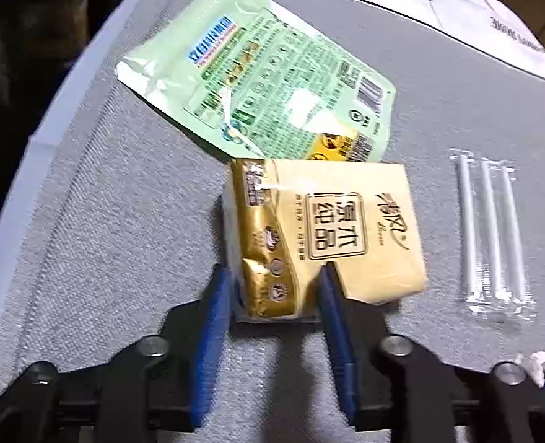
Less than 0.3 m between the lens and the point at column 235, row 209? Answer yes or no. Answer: yes
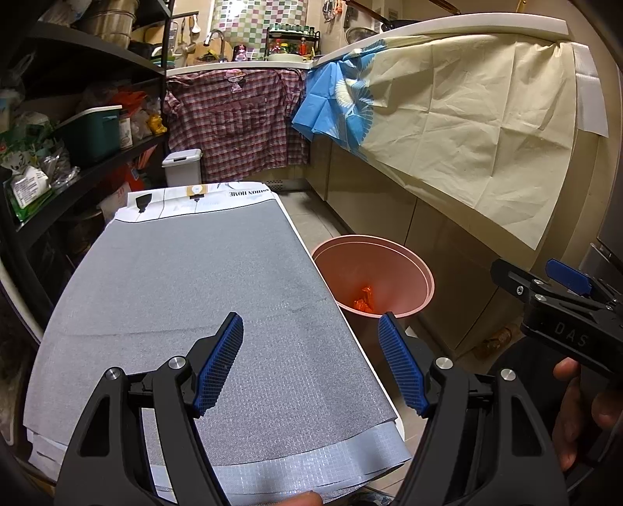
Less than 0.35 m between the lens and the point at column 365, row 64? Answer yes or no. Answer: no
